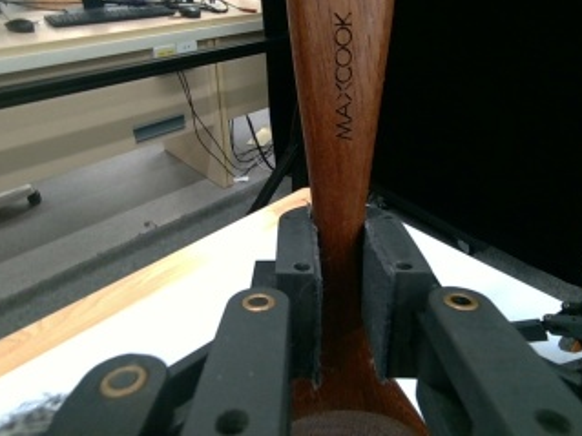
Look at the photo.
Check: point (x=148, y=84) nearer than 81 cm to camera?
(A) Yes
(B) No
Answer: (B)
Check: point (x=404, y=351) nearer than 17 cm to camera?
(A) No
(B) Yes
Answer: (B)
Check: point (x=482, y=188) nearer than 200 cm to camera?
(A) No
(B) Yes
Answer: (B)
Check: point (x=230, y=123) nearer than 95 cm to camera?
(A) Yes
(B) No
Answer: (B)
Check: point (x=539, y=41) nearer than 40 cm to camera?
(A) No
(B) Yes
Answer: (A)
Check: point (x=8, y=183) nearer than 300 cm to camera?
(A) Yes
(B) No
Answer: (A)
